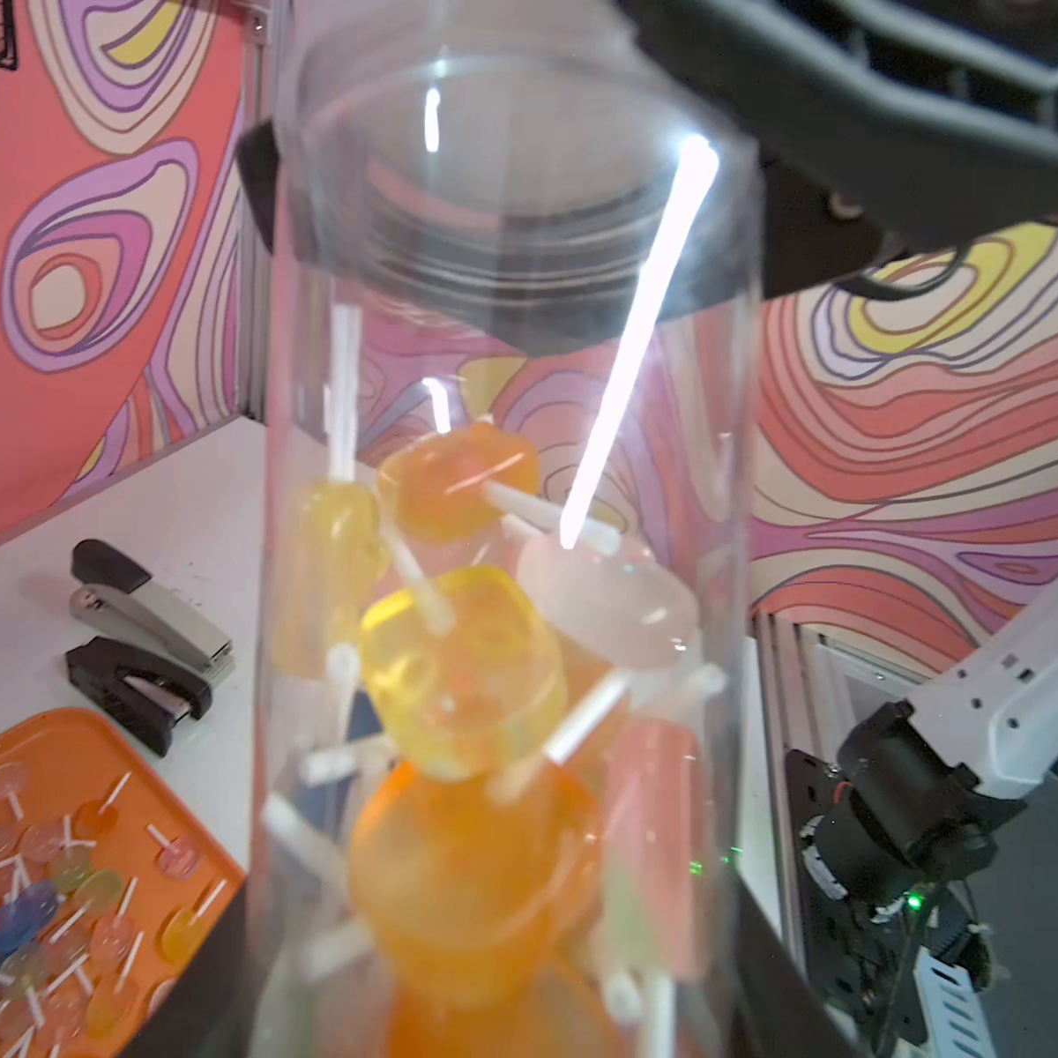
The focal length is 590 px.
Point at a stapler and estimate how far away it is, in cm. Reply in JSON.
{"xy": [121, 600], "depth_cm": 47.0}
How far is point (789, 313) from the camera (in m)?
0.588
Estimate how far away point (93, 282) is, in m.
0.592
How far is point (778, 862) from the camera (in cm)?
46.3
